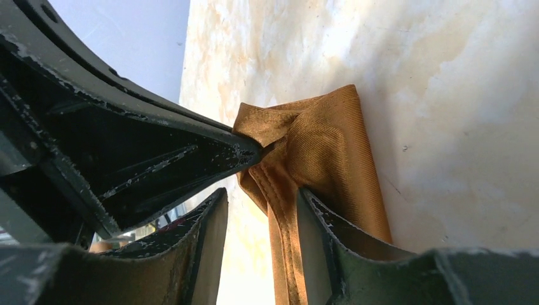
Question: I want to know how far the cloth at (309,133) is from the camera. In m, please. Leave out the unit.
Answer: 0.133

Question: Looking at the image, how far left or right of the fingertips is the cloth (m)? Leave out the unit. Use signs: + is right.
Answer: +0.023

